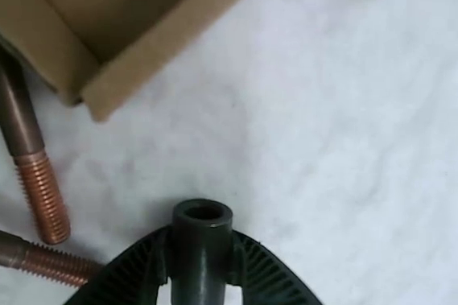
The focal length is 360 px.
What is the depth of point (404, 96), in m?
0.110
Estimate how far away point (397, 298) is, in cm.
13.5
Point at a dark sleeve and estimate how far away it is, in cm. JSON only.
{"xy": [200, 259], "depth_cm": 11.1}
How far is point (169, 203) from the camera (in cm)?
11.7
